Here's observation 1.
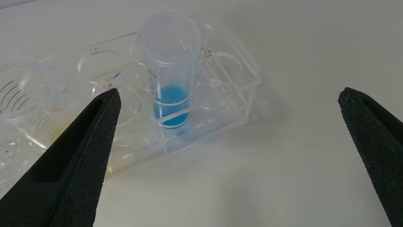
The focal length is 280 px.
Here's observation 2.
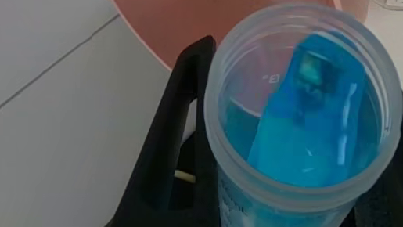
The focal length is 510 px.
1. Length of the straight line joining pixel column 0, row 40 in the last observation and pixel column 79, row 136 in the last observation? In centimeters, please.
Around 19.2 centimetres.
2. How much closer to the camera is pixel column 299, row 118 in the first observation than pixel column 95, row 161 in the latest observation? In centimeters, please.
32.7 centimetres.
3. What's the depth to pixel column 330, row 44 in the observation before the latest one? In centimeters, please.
Around 31.4 centimetres.
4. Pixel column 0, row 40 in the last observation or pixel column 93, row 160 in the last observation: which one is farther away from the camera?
Pixel column 93, row 160 in the last observation.
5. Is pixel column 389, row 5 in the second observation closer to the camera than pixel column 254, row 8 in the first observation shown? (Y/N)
Y.
